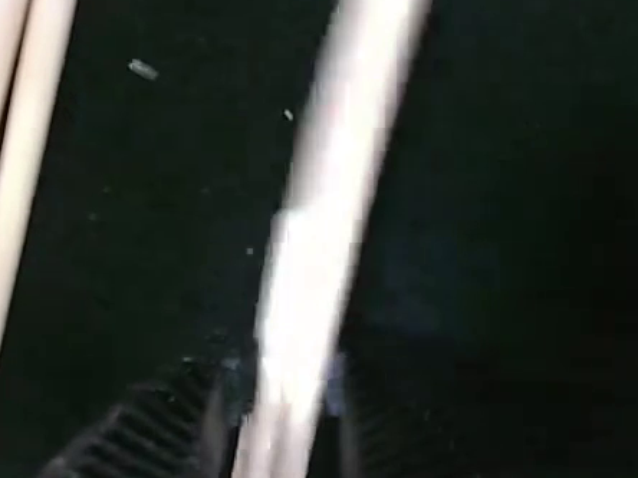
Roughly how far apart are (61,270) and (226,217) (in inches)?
1.17

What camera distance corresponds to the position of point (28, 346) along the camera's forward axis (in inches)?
4.51

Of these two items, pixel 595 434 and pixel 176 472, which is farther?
pixel 595 434

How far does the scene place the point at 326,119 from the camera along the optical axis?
4.04 inches

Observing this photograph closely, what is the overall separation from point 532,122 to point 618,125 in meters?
0.014

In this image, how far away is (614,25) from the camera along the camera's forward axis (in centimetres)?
9.9

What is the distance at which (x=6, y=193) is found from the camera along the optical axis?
10.3 cm

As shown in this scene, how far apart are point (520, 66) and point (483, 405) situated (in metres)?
0.061

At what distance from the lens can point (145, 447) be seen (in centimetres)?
9.4

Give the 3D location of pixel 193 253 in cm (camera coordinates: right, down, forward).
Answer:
(-2.1, 0.2, 11.0)

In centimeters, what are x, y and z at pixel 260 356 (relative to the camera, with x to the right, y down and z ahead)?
(-1.0, 2.1, 11.5)

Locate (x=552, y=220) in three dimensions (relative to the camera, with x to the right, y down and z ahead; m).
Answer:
(0.039, -0.003, 0.110)

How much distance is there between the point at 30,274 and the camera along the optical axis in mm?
110

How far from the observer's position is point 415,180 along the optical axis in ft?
0.349

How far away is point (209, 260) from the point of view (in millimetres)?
110

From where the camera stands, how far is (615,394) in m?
0.122

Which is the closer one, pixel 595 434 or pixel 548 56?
pixel 548 56

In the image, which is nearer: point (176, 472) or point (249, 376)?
point (176, 472)

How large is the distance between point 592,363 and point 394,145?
5.6 centimetres

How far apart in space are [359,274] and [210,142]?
0.033 m
